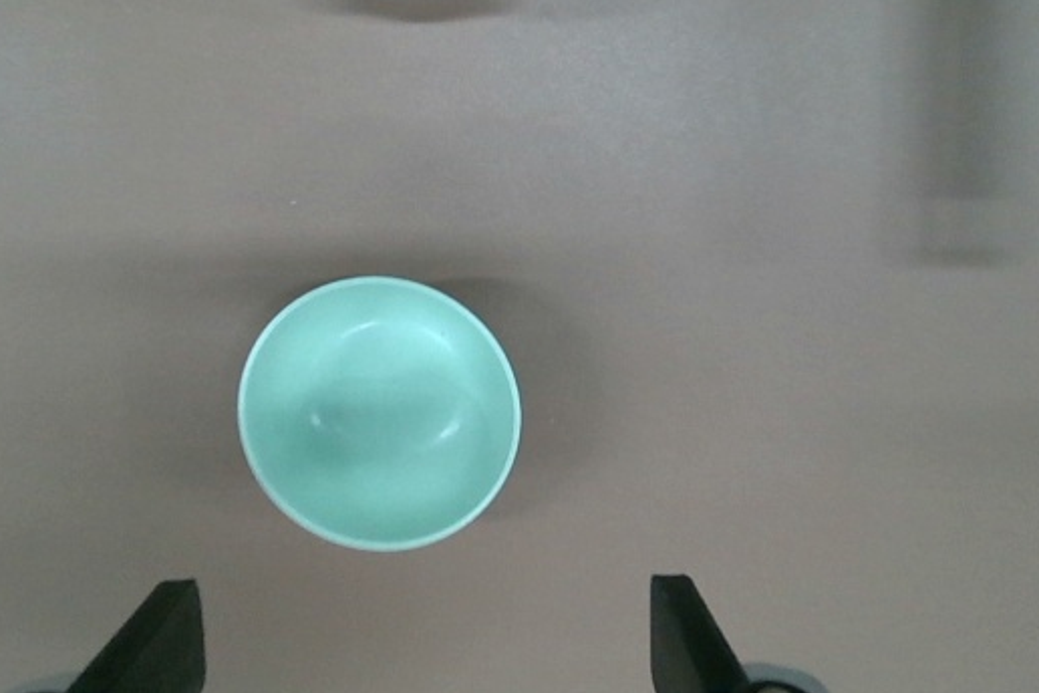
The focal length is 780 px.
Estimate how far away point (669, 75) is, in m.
0.385
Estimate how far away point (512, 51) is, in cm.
38.6
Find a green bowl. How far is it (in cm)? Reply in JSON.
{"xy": [381, 411], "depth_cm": 42.1}
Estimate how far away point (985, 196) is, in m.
0.390
